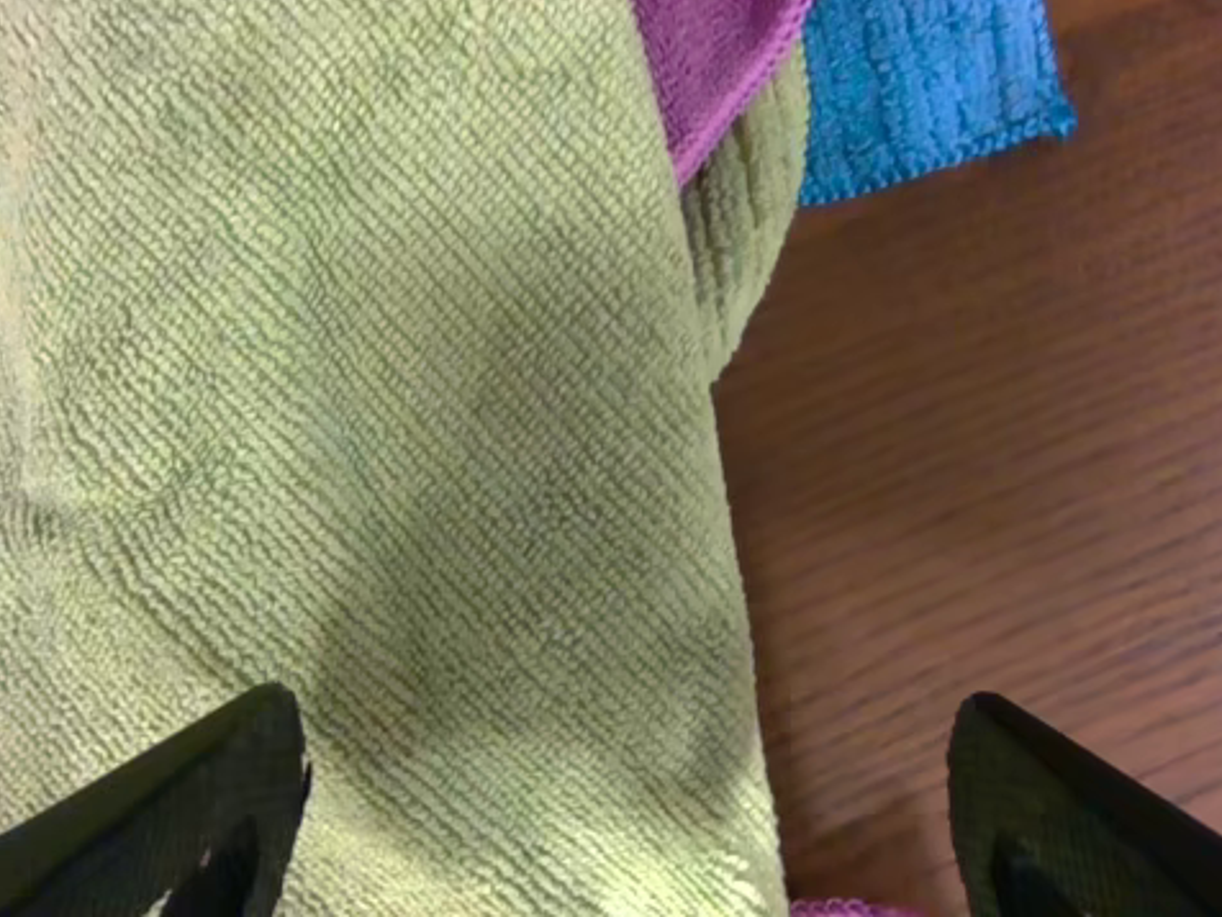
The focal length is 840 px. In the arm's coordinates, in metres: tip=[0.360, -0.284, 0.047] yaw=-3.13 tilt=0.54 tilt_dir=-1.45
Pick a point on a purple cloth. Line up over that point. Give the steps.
Purple cloth: at (720, 34)
Spot straight below the gripper: (624, 733)
Gap right in the picture ≈ 0.013 m
Gap up in the picture ≈ 0.105 m
Picture right, in the arm's axes = (cos(yaw), sin(yaw)) = (cos(-3.13), sin(-3.13)) = (-1.000, -0.012)
Picture up, in the arm's axes = (-sin(yaw), cos(yaw)) = (0.012, -1.000)
Move = gap right · picture right + gap up · picture up = 0.013 · (-1.000, -0.012) + 0.105 · (0.012, -1.000) = (-0.012, -0.105) m
Goal = tip + move = (0.360, -0.284) + (-0.012, -0.105) = (0.348, -0.389) m
Length of the move = √((-0.012)² + (-0.105)²) = 0.106 m
Lined up to begin with (within 0.02 m)? 0.106 ≥ 0.02, so no
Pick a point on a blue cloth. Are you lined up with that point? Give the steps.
Blue cloth: at (930, 60)
Spot straight below the gripper: (624, 733)
Gap right in the picture ≈ 0.052 m
Gap up in the picture ≈ 0.111 m
Picture right, in the arm's axes = (cos(yaw), sin(yaw)) = (cos(-3.13), sin(-3.13)) = (-1.000, -0.012)
Picture up, in the arm's axes = (-sin(yaw), cos(yaw)) = (0.012, -1.000)
Move = gap right · picture right + gap up · picture up = 0.052 · (-1.000, -0.012) + 0.111 · (0.012, -1.000) = (-0.051, -0.112) m
Goal = tip + move = (0.360, -0.284) + (-0.051, -0.112) = (0.309, -0.396) m
Length of the move = √((-0.051)² + (-0.112)²) = 0.123 m
Lined up (within 0.02 m)? 0.123 ≥ 0.02, so no
